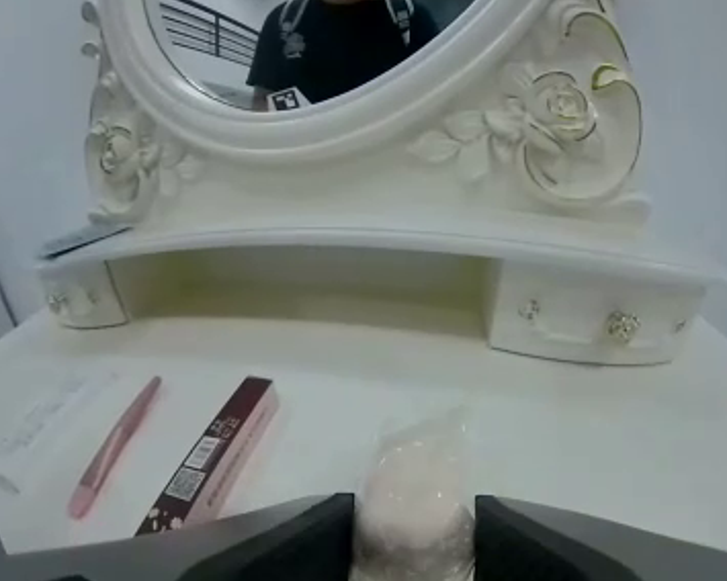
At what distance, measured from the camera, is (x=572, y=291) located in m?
0.18

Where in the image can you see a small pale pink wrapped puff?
(412, 524)

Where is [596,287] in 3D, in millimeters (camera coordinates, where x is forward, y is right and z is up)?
(171, 154, 7)

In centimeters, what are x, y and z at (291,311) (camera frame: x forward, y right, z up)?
(30.9, -7.1, -2.0)

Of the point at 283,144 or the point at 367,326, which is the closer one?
the point at 367,326

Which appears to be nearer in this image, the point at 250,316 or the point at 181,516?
the point at 181,516

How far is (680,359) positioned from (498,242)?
0.21m

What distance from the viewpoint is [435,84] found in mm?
249

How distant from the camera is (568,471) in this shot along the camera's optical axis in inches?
4.61

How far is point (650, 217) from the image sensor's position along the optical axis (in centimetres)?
22.9

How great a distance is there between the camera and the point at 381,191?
0.31m

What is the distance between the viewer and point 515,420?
0.15 metres

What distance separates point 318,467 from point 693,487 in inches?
8.10

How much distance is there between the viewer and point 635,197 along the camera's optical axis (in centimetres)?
22.7

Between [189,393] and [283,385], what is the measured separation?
7.1cm

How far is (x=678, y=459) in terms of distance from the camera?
103mm

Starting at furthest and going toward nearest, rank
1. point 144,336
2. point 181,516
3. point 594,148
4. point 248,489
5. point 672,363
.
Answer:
point 144,336
point 594,148
point 672,363
point 248,489
point 181,516

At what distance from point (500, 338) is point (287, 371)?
16.0cm
